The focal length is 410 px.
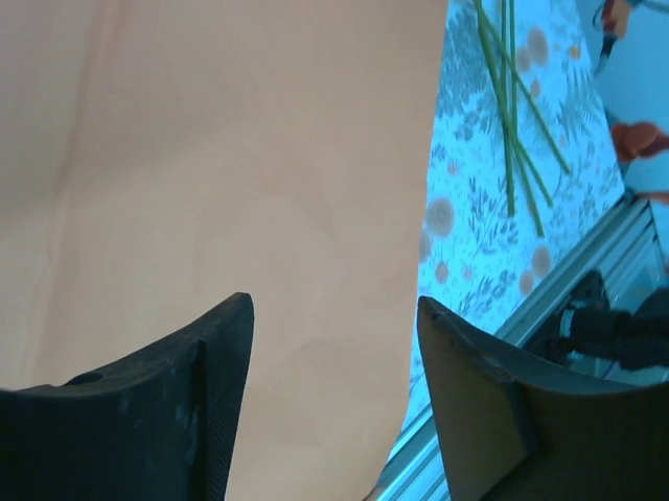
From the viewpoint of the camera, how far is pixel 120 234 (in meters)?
0.251

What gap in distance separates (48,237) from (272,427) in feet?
0.643

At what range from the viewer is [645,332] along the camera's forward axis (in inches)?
16.42

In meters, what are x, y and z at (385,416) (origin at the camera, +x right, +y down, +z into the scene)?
(0.048, 0.146, 0.360)

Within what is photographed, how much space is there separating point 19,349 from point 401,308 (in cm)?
28.0

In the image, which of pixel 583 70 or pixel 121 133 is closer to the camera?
pixel 121 133

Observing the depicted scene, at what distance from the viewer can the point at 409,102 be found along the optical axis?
1.255ft

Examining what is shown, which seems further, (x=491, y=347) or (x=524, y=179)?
(x=524, y=179)

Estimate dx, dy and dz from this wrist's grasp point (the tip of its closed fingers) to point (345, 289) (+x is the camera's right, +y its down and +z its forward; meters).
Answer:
(0.011, 0.013, 0.191)

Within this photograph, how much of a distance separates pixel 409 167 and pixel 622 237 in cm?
43.8

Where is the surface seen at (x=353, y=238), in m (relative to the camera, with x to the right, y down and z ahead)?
(0.020, -0.011, 0.346)

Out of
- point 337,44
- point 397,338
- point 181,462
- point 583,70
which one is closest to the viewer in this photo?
point 181,462

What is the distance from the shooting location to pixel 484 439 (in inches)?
3.14

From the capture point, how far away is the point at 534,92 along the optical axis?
0.495 metres

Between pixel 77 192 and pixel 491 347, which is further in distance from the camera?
pixel 77 192

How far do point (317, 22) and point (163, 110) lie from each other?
15.0cm

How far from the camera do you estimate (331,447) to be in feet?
1.085

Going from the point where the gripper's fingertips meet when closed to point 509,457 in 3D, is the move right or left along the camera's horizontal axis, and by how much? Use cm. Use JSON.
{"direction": "right", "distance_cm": 2.9}

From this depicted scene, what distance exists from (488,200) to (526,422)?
0.414 meters

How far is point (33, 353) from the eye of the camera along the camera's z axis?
0.227 meters

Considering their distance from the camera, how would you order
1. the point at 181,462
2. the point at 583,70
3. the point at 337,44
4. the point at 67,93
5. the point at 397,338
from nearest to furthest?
the point at 181,462 < the point at 67,93 < the point at 337,44 < the point at 397,338 < the point at 583,70

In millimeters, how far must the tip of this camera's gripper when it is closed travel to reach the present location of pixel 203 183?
169

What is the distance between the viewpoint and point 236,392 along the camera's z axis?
125 mm

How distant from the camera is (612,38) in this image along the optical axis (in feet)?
1.966

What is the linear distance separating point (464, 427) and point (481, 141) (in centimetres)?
40.2

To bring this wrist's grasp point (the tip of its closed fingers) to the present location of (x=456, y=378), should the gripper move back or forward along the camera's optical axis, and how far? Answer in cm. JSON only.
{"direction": "back", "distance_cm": 5.1}

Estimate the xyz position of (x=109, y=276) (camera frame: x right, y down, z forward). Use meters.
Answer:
(-0.135, 0.015, 0.247)
